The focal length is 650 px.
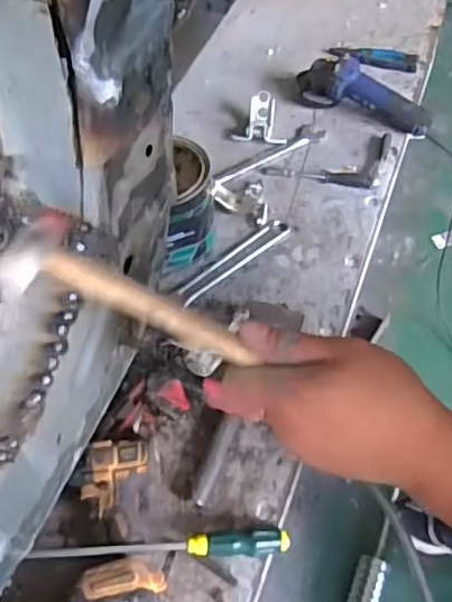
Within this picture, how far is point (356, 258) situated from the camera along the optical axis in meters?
1.13

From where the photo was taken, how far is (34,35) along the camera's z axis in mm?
367

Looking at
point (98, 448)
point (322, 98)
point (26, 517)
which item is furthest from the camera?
point (322, 98)

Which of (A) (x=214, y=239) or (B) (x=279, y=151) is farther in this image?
(B) (x=279, y=151)

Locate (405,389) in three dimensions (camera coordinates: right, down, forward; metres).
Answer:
(0.106, 0.052, 0.383)

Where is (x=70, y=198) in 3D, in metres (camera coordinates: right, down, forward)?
(-0.105, -0.070, 0.449)

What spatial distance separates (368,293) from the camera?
67.23 inches

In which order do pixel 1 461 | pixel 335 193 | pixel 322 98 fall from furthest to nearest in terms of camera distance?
pixel 322 98 > pixel 335 193 > pixel 1 461

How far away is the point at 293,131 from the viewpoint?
4.290 feet

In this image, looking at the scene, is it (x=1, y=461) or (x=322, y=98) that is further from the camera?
(x=322, y=98)

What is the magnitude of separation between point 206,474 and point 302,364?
535 millimetres

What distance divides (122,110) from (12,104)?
6.9 cm

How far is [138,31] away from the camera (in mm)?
416

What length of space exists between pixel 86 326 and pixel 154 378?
416 mm

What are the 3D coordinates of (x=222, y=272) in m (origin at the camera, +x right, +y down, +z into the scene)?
(-0.005, -0.048, 1.107)

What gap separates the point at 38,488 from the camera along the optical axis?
51.4cm

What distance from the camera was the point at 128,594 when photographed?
30.03 inches

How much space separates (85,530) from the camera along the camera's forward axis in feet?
2.91

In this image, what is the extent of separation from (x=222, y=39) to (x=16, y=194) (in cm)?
119.5

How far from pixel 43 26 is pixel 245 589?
709 mm

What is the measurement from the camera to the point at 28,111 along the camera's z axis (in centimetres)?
41.6

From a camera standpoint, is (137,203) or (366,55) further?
(366,55)

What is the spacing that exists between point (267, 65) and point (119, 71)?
1108 mm
